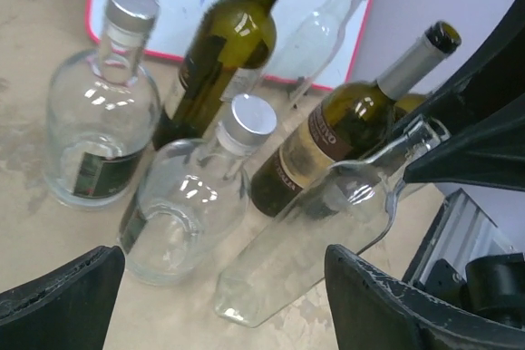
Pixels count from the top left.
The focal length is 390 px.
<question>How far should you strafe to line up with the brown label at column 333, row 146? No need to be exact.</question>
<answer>It comes to 0.10 m right.</answer>
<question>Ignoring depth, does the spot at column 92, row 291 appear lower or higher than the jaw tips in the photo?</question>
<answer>The spot at column 92, row 291 is lower in the photo.</answer>
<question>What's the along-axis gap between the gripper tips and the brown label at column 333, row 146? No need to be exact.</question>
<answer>Around 0.21 m forward.</answer>
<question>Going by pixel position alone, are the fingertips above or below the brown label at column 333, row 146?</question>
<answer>The fingertips appear below the brown label at column 333, row 146 in the picture.</answer>
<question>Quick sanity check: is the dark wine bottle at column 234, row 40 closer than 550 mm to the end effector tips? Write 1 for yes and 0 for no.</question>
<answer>1</answer>
